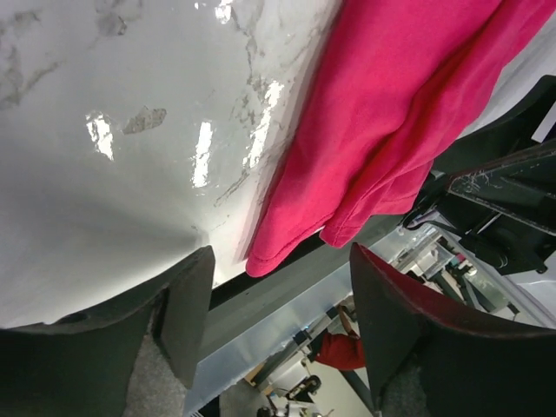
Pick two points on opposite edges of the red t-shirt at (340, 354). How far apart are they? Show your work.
Actual size ~ 35.1 cm
Endpoints: (340, 334), (341, 370)
Size in pixels = sqrt((341 - 340)**2 + (370 - 334)**2) = 36 px
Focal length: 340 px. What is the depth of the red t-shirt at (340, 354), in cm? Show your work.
Distance = focal length * actual size / size in pixels = 340 * 35.1 / 36 = 331.5 cm
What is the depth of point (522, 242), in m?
0.407
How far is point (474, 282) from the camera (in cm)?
131.9
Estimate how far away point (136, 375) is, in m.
0.071
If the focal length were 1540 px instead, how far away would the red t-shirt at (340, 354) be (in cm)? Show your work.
Distance = focal length * actual size / size in pixels = 1540 * 35.1 / 36 = 1501.5 cm
